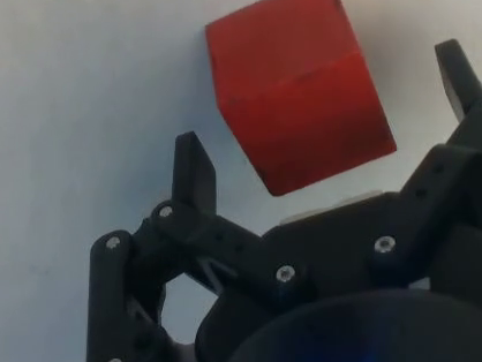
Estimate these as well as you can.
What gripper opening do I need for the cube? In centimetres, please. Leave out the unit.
4.8

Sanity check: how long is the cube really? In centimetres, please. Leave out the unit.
6.8

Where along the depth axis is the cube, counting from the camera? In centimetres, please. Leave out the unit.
22.1

